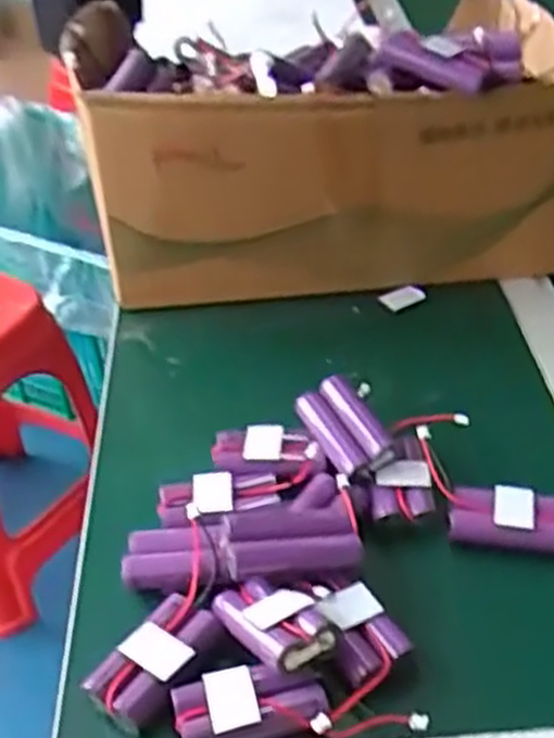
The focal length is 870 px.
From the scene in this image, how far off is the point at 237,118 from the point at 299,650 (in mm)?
344

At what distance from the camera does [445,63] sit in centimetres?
57.7

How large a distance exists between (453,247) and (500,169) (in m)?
0.07

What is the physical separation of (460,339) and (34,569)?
902 mm

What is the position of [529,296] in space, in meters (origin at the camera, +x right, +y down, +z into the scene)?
(0.195, -0.054, 0.673)

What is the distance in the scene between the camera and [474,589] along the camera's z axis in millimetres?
445

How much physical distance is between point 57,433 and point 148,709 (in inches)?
49.49

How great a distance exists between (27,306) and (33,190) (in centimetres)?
75.0

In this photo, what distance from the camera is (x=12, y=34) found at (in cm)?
229.4

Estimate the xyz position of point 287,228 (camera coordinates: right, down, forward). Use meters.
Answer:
(0.009, -0.096, 0.630)

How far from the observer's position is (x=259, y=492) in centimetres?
49.3

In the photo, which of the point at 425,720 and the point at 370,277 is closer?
the point at 425,720

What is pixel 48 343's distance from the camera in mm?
1261

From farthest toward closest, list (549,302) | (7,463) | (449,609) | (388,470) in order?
(7,463), (549,302), (388,470), (449,609)

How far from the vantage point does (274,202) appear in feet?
2.01

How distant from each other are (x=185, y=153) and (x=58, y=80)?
1540mm

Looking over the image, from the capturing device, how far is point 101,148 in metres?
0.60

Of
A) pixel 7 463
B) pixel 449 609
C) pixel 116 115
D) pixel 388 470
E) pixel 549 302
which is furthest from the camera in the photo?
pixel 7 463

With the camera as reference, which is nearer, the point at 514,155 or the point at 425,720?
the point at 425,720

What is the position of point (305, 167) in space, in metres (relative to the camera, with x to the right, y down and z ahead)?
(0.020, -0.129, 0.592)

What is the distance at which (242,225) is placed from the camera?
2.058ft

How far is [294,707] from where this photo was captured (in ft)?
1.24

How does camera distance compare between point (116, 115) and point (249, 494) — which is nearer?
point (249, 494)
